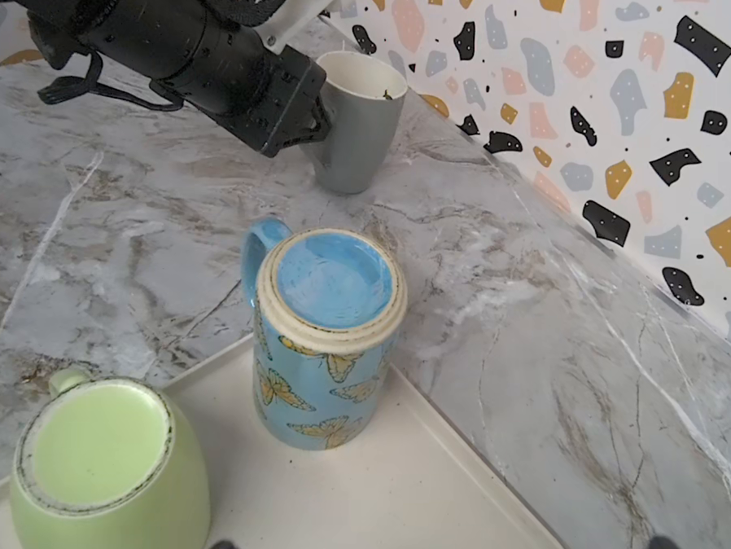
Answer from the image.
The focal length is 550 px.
(1) Which way, left or right, should the view swing so the shot moves off the blue butterfly mug seen at (326,353) and onto the pale green mug seen at (110,498)?
Solution: left
(2) Which direction, left or right in the image, do you nudge the pale green mug seen at (110,498) to move it nearer the blue butterfly mug seen at (326,353)?
Solution: right
